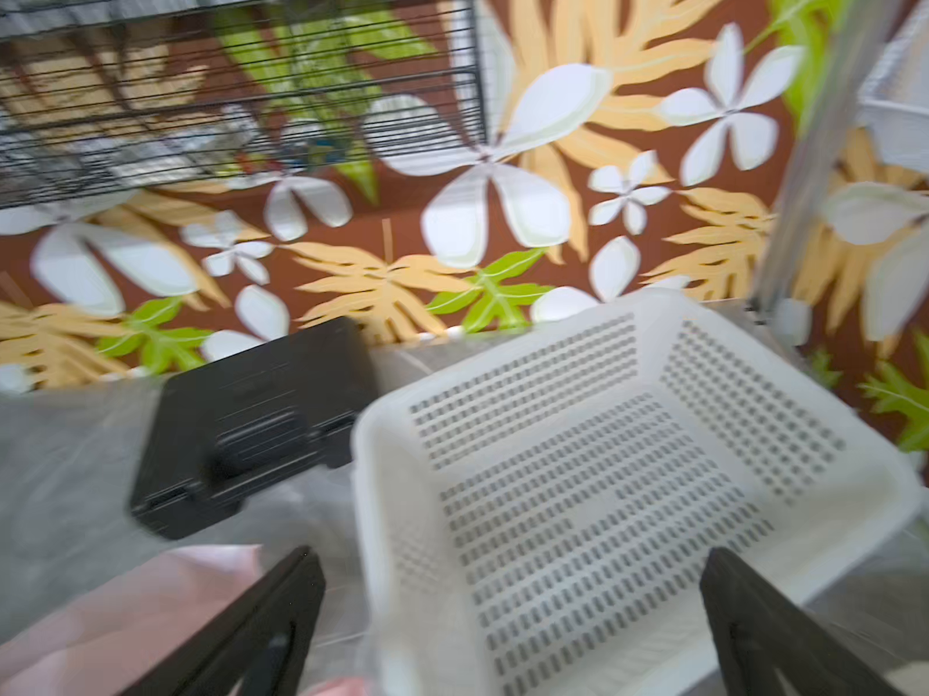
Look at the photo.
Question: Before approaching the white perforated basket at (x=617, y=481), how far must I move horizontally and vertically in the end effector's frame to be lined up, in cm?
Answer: The sideways and vertical offset from the gripper's axis to the white perforated basket at (x=617, y=481) is 10.2 centimeters to the right and 18.9 centimeters down.

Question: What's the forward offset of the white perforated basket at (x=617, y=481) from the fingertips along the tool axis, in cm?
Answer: 22.3 centimeters forward.

